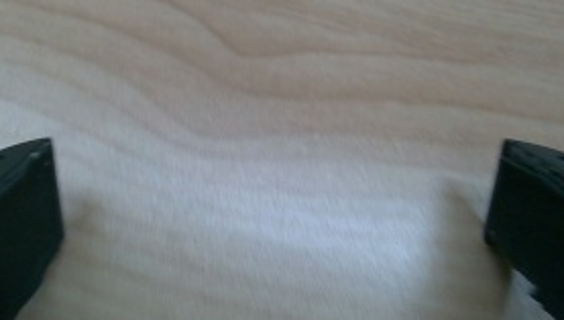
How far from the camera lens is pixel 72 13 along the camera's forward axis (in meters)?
0.114

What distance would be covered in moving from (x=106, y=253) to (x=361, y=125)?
66 mm

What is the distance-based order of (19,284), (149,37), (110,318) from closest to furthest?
(19,284) → (110,318) → (149,37)

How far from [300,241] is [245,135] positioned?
28 millimetres

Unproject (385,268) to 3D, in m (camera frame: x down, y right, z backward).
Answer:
(0.023, 0.022, -0.100)

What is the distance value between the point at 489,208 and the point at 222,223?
53 millimetres

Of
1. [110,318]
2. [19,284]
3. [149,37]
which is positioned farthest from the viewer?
[149,37]

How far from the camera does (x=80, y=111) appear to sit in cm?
10.5

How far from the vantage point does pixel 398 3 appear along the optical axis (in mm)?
126

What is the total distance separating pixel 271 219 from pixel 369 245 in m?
0.022

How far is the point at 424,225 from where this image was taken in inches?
4.09

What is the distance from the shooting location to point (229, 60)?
0.114 m

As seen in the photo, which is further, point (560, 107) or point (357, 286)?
point (560, 107)

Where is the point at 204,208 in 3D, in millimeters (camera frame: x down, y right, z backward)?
(11, -18, -100)

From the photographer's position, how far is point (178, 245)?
0.316ft

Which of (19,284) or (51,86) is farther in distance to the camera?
(51,86)

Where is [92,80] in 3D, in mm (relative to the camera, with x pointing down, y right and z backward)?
(-20, -48, -108)

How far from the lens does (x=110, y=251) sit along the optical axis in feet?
0.309

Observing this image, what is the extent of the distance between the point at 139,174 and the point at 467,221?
0.075 m

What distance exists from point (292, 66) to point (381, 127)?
0.090 feet

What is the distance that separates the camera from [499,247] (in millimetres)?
95

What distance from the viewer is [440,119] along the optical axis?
0.114m

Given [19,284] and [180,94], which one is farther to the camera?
[180,94]
